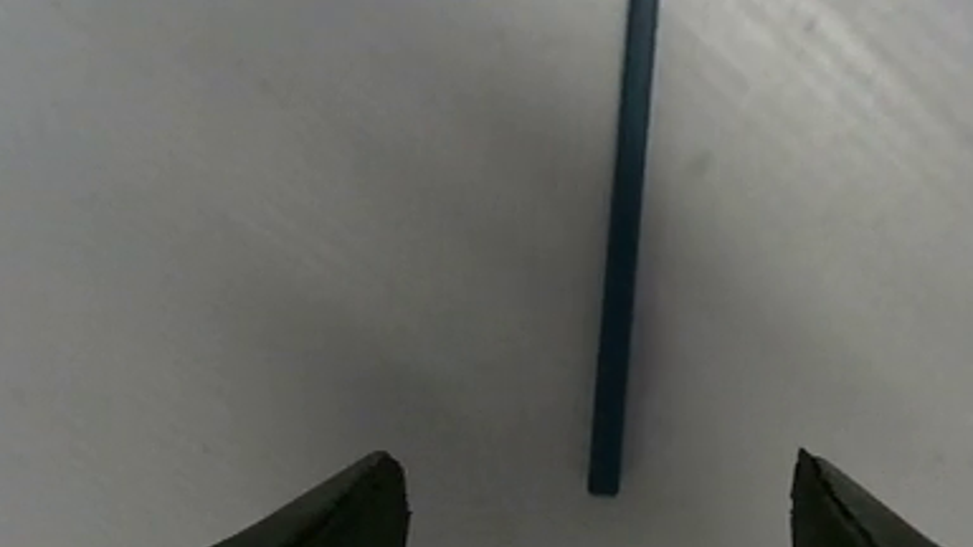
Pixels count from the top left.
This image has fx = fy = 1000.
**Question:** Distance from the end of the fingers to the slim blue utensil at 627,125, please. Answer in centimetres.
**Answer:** Looks like 7.6 cm.

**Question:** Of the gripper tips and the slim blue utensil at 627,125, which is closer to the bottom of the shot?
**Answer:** The gripper tips are closer to the bottom edge than the slim blue utensil at 627,125.

